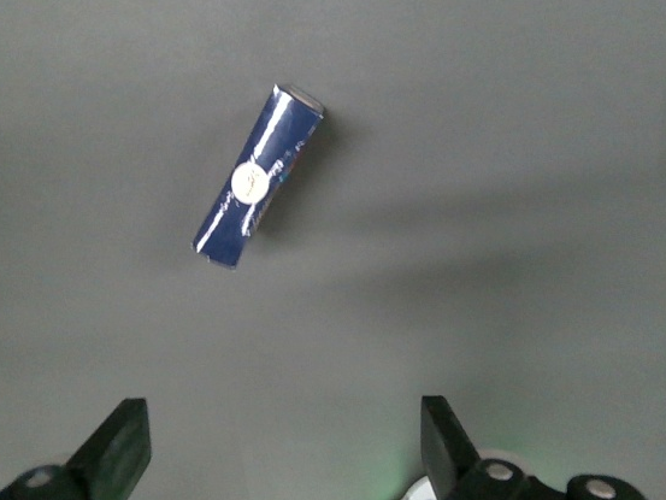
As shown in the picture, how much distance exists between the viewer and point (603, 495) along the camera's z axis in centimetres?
9.5

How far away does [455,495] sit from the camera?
9.4 cm

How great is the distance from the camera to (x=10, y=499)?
0.314 ft

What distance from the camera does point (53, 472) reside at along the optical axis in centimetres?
10.4

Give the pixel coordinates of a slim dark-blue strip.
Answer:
[259, 178]

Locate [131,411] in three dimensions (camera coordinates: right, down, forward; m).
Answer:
(-0.060, 0.048, 0.137)

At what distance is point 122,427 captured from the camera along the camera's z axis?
0.129 m

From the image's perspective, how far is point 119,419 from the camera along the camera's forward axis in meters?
0.131

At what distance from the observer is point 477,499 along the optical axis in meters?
0.094

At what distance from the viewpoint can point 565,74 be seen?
0.654ft
